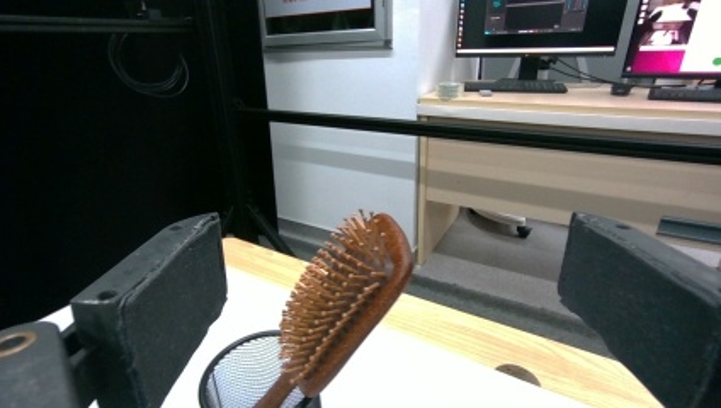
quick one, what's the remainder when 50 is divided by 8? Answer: 2
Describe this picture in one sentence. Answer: A brown hairbrush stands in a black mesh holder on a table, between two dark gripper jaws, with an office area behind.
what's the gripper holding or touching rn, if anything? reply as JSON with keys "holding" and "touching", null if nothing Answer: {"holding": null, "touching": null}
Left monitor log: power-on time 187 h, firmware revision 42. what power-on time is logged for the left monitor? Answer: 187 h
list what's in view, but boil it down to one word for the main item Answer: Hairbrush
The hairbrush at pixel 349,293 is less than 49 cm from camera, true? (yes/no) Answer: yes
